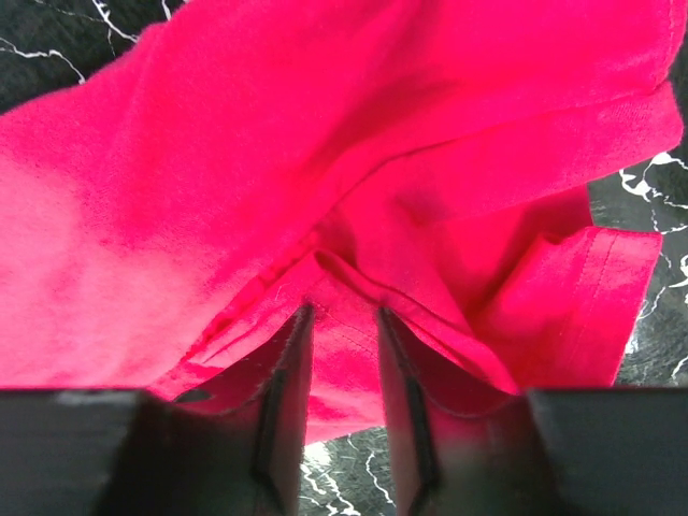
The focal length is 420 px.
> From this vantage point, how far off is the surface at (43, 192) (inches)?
About 4.8 inches.
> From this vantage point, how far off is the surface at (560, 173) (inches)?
About 4.6 inches.
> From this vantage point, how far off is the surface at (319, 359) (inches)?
About 6.8 inches.
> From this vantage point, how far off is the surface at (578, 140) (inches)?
About 4.5 inches.
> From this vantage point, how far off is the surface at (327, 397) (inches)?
About 7.4 inches.
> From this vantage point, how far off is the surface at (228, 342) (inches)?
About 6.7 inches.
